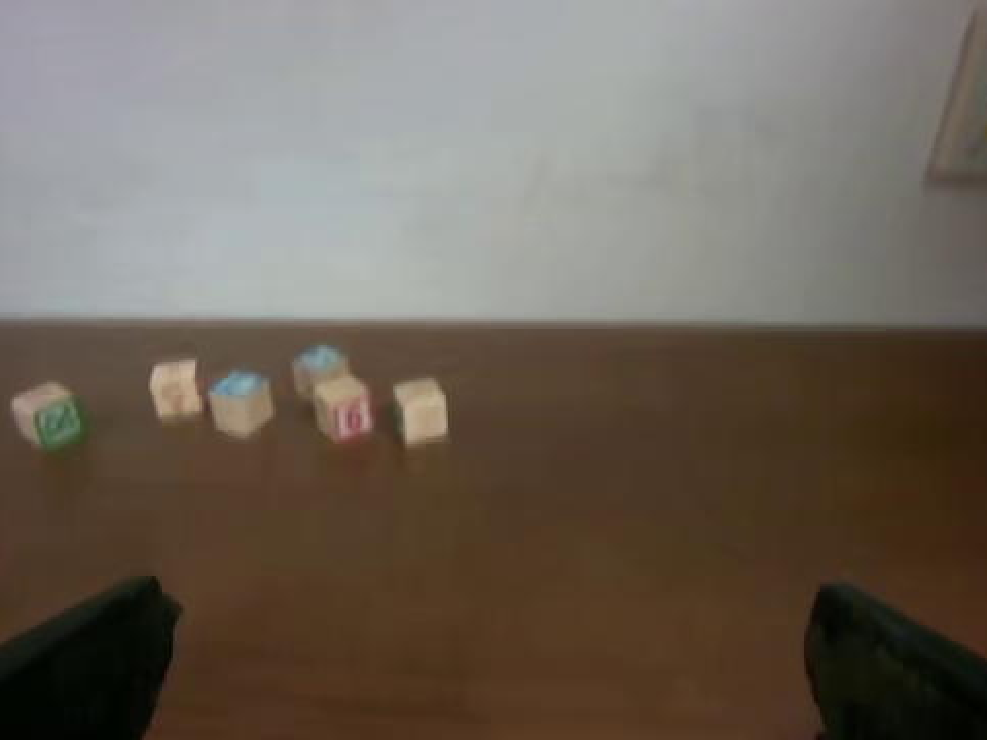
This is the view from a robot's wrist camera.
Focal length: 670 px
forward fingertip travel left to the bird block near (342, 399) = 33 centimeters
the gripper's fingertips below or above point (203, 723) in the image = above
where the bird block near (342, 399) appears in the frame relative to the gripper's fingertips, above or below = above
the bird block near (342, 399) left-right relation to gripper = left
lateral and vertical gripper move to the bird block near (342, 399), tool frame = left 10 centimeters, down 13 centimeters
